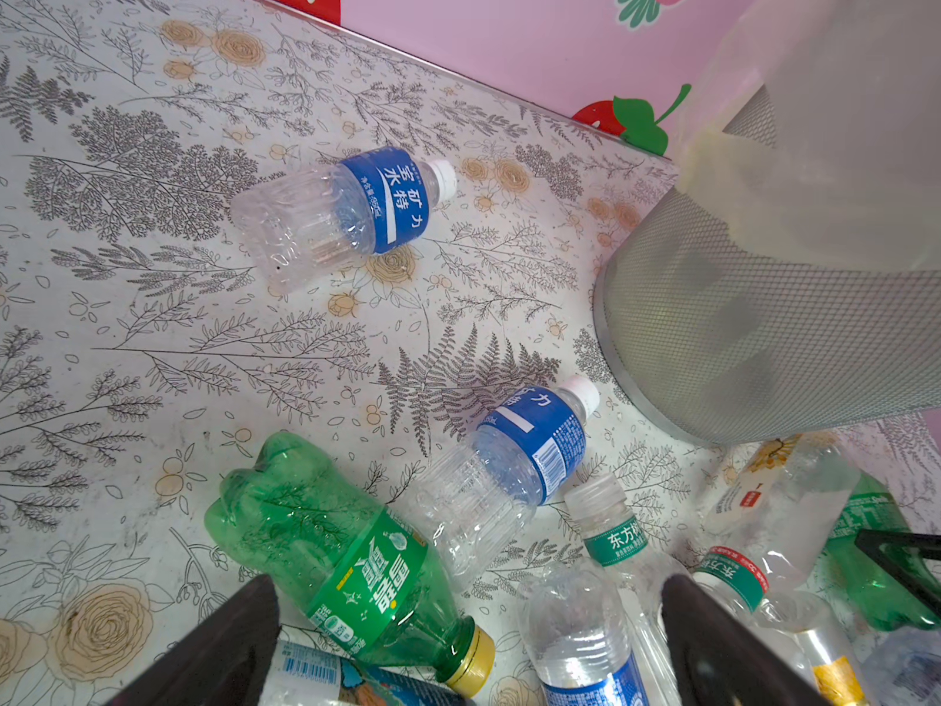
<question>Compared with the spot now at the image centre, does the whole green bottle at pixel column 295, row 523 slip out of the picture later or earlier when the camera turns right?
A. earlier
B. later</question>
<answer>A. earlier</answer>
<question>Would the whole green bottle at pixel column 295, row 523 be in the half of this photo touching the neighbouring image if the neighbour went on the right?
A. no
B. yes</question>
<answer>A. no</answer>
